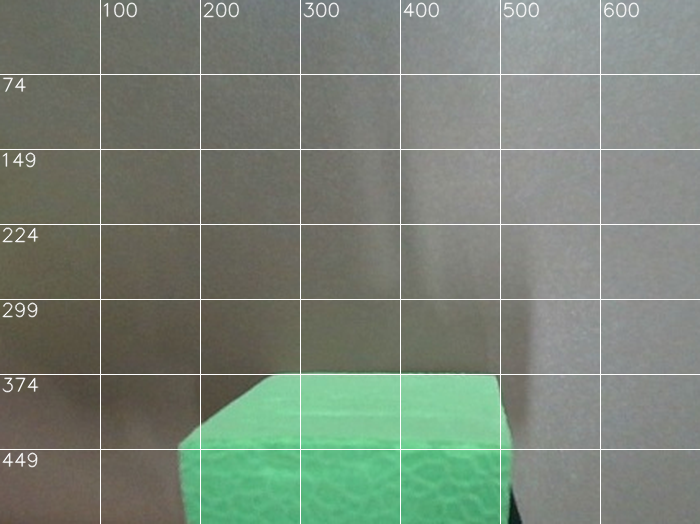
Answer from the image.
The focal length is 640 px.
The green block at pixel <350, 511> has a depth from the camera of 0.11m.
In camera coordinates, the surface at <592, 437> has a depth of 0.17m.
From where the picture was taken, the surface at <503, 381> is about 0.17m away.
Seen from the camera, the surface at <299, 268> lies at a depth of 0.17m.
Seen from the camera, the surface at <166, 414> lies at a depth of 0.18m.
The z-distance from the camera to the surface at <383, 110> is 0.16m.
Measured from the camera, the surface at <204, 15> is 0.16m away.
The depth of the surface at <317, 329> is 0.17m.
